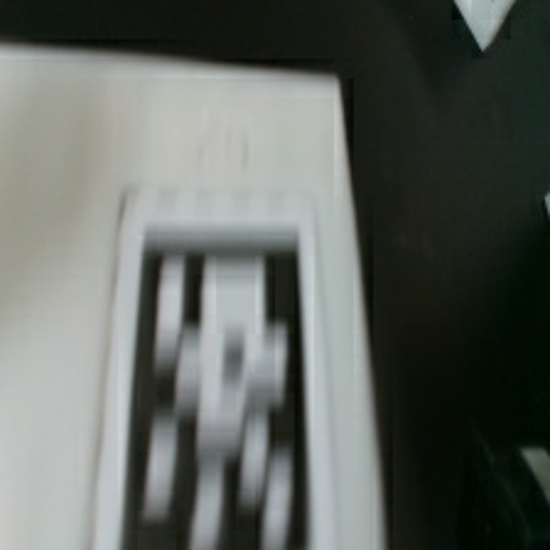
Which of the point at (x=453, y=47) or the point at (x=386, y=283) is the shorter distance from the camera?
Looks like the point at (x=386, y=283).
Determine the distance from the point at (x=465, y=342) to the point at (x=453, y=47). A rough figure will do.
They're about 3 in apart.
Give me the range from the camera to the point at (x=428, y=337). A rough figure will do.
6 in, roughly.
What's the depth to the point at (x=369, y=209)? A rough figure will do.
6 in or so.
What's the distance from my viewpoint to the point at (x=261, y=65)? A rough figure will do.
I'd estimate 6 in.
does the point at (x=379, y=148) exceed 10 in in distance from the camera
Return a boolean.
False
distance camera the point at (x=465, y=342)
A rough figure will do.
Roughly 6 in.
